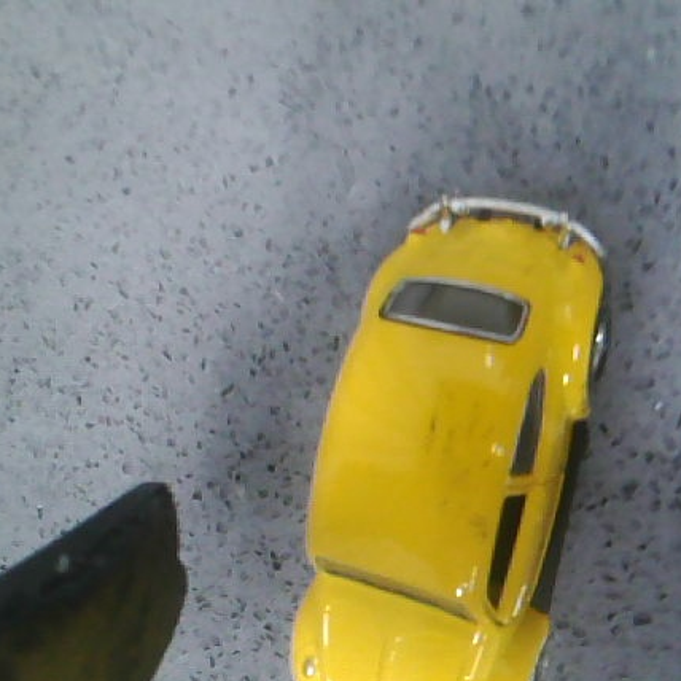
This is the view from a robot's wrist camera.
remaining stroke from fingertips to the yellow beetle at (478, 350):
2.5 centimeters
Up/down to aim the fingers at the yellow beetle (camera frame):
up
